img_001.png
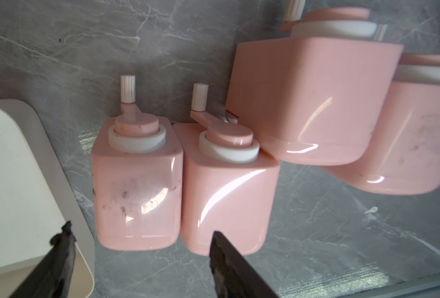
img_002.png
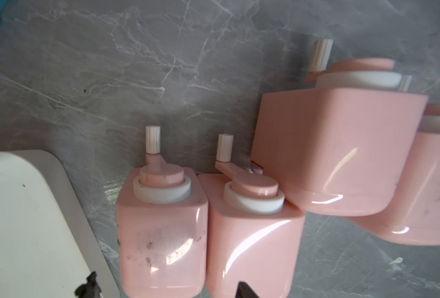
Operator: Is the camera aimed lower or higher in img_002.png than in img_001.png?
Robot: higher
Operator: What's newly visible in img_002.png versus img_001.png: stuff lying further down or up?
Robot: up
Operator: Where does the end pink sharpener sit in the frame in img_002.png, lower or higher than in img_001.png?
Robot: lower
